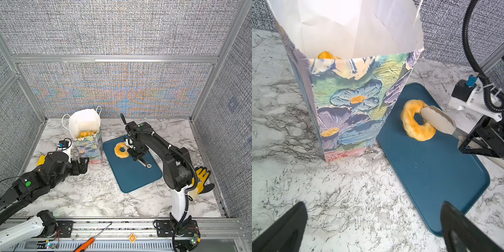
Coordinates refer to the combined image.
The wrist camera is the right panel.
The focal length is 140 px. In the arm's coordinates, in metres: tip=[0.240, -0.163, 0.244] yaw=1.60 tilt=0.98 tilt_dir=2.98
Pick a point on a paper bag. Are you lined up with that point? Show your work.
Paper bag: at (356, 104)
Going straight down, the gripper lands at: (340, 210)
Error right in the picture ≈ -0.009 m, ignoring height (the point only appears right of the landing spot because of the viewpoint)
Error up in the picture ≈ 0.105 m
Picture right, in the arm's axes = (cos(yaw), sin(yaw)) = (cos(1.60), sin(1.60)) = (-0.029, 1.000)
Picture up, in the arm's axes = (-sin(yaw), cos(yaw)) = (-1.000, -0.029)
Move = error right · picture right + error up · picture up = -0.009 · (-0.029, 1.000) + 0.105 · (-1.000, -0.029) = (-0.105, -0.012) m
Target = tip + move = (0.240, -0.163) + (-0.105, -0.012) = (0.135, -0.175) m
Length of the move = √((-0.105)² + (-0.012)²) = 0.106 m
Lined up (within 0.02 m)? 0.106 ≥ 0.02, so no
